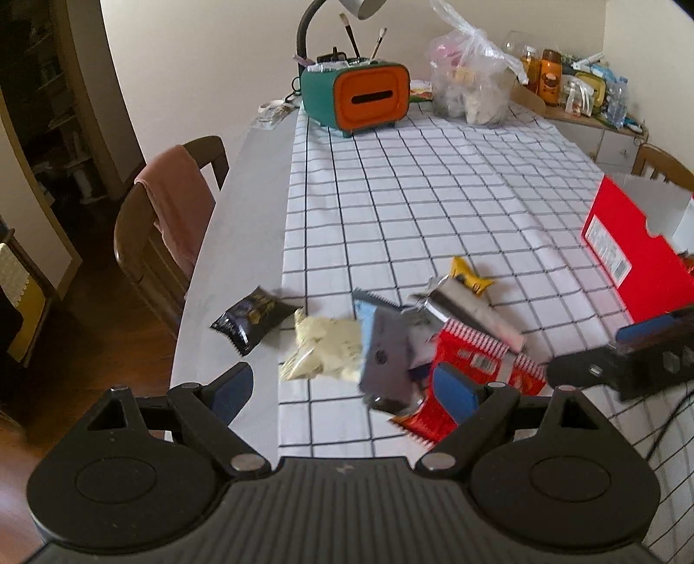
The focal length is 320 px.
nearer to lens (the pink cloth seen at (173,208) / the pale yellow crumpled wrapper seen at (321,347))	the pale yellow crumpled wrapper
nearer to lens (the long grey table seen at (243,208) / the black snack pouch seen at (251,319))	the black snack pouch
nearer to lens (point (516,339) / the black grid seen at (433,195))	point (516,339)
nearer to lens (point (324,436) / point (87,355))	point (324,436)
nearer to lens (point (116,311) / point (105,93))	point (116,311)
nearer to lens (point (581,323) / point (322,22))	point (581,323)
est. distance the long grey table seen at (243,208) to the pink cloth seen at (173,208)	24.0 cm
